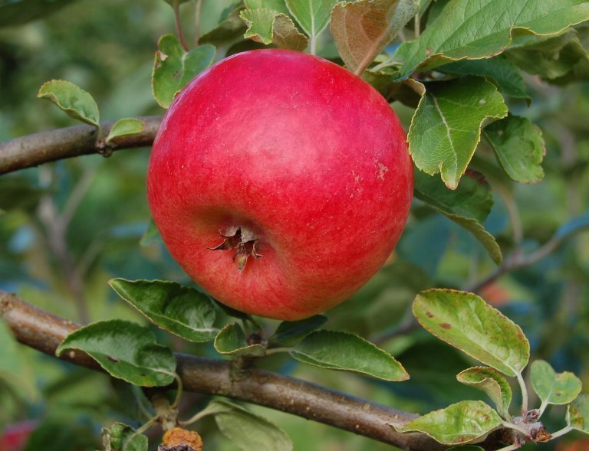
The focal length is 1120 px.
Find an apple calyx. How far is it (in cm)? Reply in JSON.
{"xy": [239, 244], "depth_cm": 33.3}
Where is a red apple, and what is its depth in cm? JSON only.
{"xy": [281, 183], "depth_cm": 30.7}
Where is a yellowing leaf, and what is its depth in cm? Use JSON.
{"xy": [452, 125], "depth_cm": 33.1}
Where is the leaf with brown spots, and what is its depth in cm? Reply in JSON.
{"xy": [473, 328], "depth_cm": 34.3}
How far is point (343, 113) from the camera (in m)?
0.314
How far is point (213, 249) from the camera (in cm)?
33.3
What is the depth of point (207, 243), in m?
0.339
